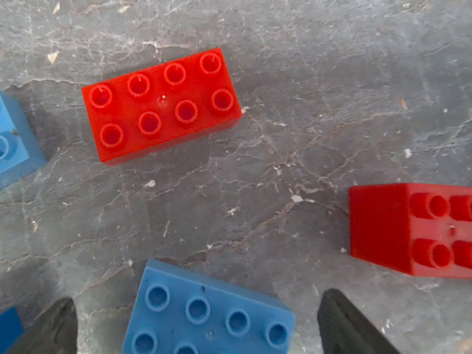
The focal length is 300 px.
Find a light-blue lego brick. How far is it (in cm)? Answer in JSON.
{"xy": [207, 329], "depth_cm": 11.8}
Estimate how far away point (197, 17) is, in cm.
15.8
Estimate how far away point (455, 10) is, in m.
0.172
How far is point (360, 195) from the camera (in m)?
0.142
